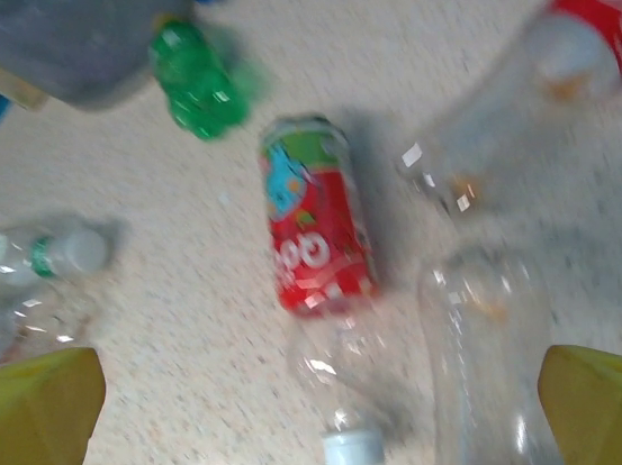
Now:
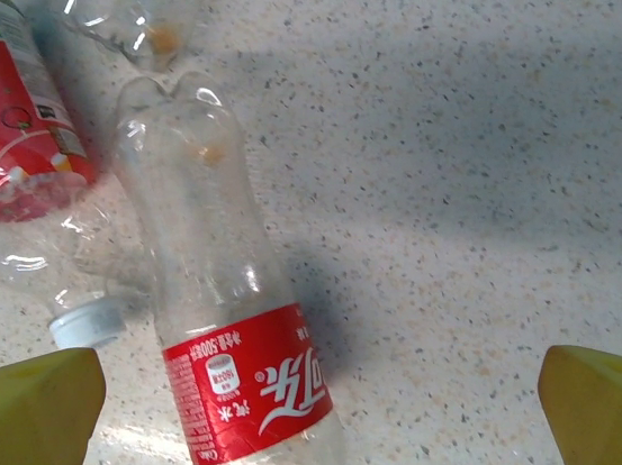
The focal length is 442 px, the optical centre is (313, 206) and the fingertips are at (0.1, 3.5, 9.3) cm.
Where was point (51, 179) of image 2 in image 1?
[353, 299]
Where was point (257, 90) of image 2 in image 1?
[553, 264]
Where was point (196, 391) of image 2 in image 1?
out of view
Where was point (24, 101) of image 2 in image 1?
[349, 228]
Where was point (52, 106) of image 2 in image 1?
[363, 232]
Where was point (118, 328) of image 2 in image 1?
[384, 463]
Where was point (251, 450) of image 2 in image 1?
out of view
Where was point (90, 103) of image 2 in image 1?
[379, 225]
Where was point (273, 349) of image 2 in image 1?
out of view
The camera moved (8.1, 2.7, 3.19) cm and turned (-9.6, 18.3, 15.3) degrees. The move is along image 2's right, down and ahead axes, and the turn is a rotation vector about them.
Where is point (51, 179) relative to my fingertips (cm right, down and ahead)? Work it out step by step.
Same point in image 1: (353, 299)
Lens distortion: small
With the camera's turn undone = (353, 299) rotated by (9.6, -18.3, -15.3) degrees = (225, 230)
Disparity in x = 225 - 51 = 174 px
Pixels from centre = 225 - 313 = -88 px
Depth = (focal length · move right - pixels from centre · move ahead) / disparity = (442 · 8.1 - (-88) · 3.19) / 174 = (3580.2 - (-280.72)) / 174 = 3860.92 / 174 = 22.2 cm
Right of the camera = (x - centre x) · depth / focal length = (51 - 313) · 22.2 / 442 = -13.2 cm
Down from the camera = (y - centre y) · depth / focal length = (179 - 206) · 22.2 / 442 = -1.4 cm
Offset = (right, down, depth) - fingertips = (-13.2, -1.4, 22.2) - (0.1, 3.5, 9.3) = (-13.3, -4.9, 12.9) cm
If I closed now, would that point be between the fingertips? no
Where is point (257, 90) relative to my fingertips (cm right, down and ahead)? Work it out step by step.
Same point in image 1: (553, 264)
Lens distortion: small
With the camera's turn undone = (553, 264) rotated by (9.6, -18.3, -15.3) degrees = (391, 147)
Disparity in x = 391 - 257 = 134 px
Pixels from centre = 391 - 313 = 78 px
Depth = (focal length · move right - pixels from centre · move ahead) / disparity = (442 · 8.1 - 78 · 3.19) / 134 = (3580.2 - 248.82) / 134 = 3331.38 / 134 = 24.9 cm
Right of the camera = (x - centre x) · depth / focal length = (257 - 313) · 24.9 / 442 = -3.2 cm
Down from the camera = (y - centre y) · depth / focal length = (90 - 206) · 24.9 / 442 = -6.5 cm
Offset = (right, down, depth) - fingertips = (-3.2, -6.5, 24.9) - (0.1, 3.5, 9.3) = (-3.3, -10.0, 15.6) cm
If I closed now, would that point be between the fingertips? no
